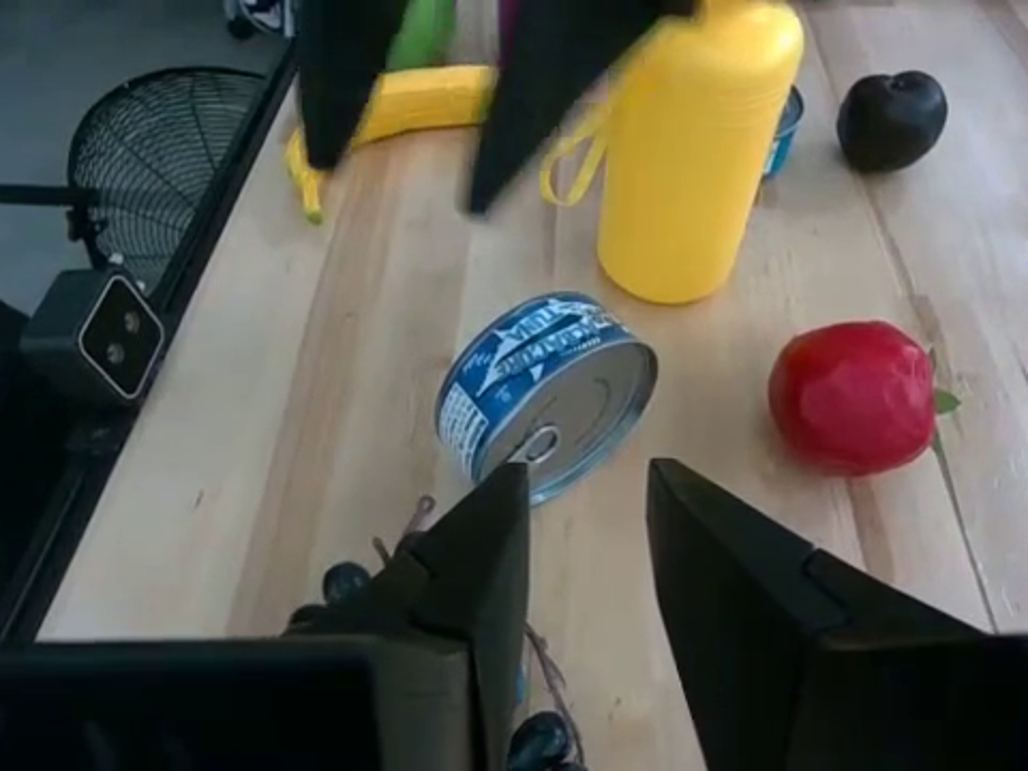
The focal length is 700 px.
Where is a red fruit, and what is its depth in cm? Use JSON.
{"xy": [851, 388], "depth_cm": 26.2}
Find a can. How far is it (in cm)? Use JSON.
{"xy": [547, 388], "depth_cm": 23.2}
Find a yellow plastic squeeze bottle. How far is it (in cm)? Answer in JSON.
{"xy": [684, 129], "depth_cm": 27.6}
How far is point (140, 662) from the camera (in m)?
0.035
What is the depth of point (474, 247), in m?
0.383
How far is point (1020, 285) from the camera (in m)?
0.369
